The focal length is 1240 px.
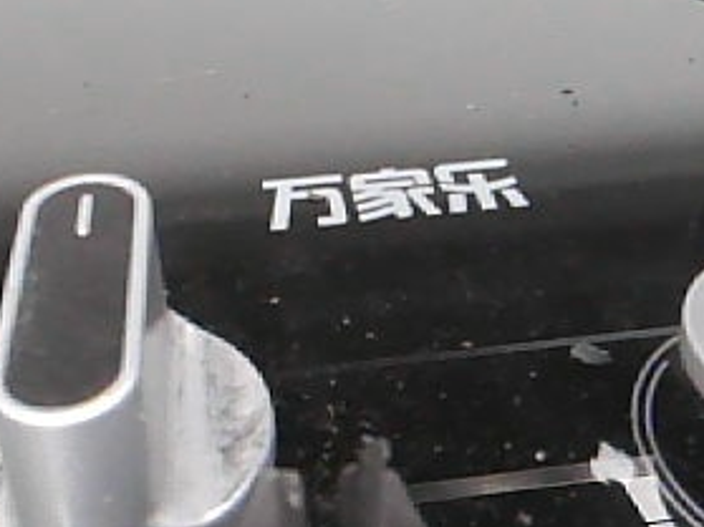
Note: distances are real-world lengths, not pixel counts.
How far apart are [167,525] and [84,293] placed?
2.8 cm

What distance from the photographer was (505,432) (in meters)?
0.182

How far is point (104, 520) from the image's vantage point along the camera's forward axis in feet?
0.451

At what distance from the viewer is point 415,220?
22.4cm

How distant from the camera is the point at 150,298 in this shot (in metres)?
0.146

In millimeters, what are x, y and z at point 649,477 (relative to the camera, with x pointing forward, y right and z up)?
(175, 41, -30)

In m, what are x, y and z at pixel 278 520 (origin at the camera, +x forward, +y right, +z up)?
(0.101, -0.006, -0.021)

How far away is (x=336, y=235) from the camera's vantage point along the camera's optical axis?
0.724 feet

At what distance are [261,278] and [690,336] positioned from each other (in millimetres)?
73

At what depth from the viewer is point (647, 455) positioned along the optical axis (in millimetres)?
179

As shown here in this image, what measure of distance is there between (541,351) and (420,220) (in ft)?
0.129

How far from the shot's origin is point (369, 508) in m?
0.104

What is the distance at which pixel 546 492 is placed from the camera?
0.173 m

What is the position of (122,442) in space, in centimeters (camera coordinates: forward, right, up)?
(13.3, -2.5, -1.9)

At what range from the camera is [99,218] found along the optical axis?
15.3 cm

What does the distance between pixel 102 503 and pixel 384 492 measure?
4.2cm
